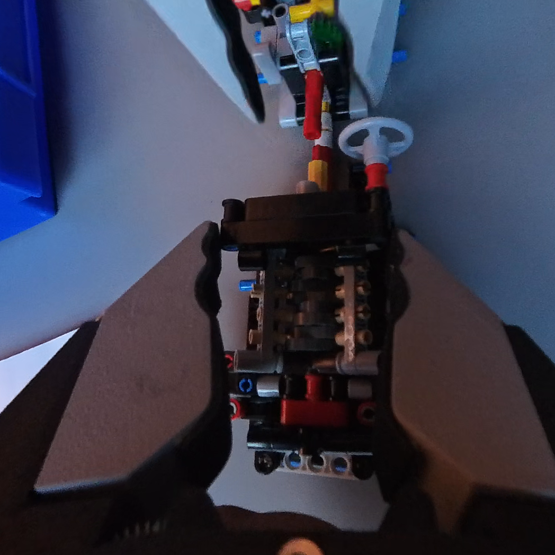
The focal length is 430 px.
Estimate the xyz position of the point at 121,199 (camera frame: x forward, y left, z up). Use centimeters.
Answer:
(23.1, 8.2, 4.2)

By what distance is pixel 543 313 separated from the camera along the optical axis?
14.5cm

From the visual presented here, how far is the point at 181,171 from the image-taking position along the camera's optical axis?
22.0 cm

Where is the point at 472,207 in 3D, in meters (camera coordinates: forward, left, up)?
(0.162, -0.077, 0.028)

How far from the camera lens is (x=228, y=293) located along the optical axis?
0.195 metres

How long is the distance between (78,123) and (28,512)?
24.3cm

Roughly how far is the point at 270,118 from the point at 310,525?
176 mm

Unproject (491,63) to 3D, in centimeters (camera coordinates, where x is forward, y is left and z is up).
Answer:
(17.0, -8.9, 8.9)

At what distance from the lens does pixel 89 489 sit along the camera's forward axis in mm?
64

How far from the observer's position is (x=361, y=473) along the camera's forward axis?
0.440 ft

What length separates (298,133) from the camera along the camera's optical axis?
199 mm

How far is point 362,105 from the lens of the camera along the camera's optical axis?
176 mm

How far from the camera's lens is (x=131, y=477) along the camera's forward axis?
0.065m

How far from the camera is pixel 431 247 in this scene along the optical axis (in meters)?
0.165
